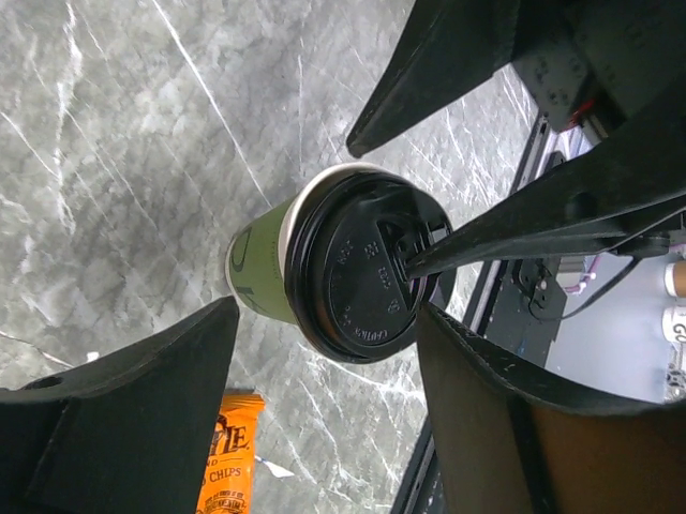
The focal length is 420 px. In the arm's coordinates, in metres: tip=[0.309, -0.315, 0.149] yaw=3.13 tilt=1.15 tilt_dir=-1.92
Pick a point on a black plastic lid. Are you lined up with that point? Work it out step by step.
Black plastic lid: at (354, 299)
Spot straight below the gripper: (291, 310)
Offset right in the image ≈ 0.025 m
Offset up in the image ≈ 0.005 m
Image right, in the arm's axes = (cos(yaw), sin(yaw)) = (cos(3.13), sin(3.13)) = (-1.000, 0.012)
Image up, in the arm's axes = (-sin(yaw), cos(yaw)) = (-0.012, -1.000)
Move = offset right × image right + offset up × image up = 0.025 × (-1.000, 0.012) + 0.005 × (-0.012, -1.000) = (-0.025, -0.005) m
Goal = tip + move = (0.309, -0.315) + (-0.025, -0.005) = (0.284, -0.320) m
Distance to move = √((-0.025)² + (-0.005)²) = 0.025 m
Lined up (within 0.02 m)? 0.025 ≥ 0.02, so no
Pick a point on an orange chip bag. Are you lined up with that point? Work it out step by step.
Orange chip bag: at (227, 482)
Spot straight below the gripper: (291, 310)
Offset right in the image ≈ 0.017 m (measured parallel to the ground, though from here the point appears left of the landing spot)
Offset up in the image ≈ -0.099 m
Image right, in the arm's axes = (cos(yaw), sin(yaw)) = (cos(3.13), sin(3.13)) = (-1.000, 0.012)
Image up, in the arm's axes = (-sin(yaw), cos(yaw)) = (-0.012, -1.000)
Move = offset right × image right + offset up × image up = 0.017 × (-1.000, 0.012) + (-0.099) × (-0.012, -1.000) = (-0.016, 0.099) m
Goal = tip + move = (0.309, -0.315) + (-0.016, 0.099) = (0.293, -0.216) m
Distance to move = √((-0.016)² + 0.099²) = 0.100 m
Lined up (within 0.02 m)? 0.100 ≥ 0.02, so no
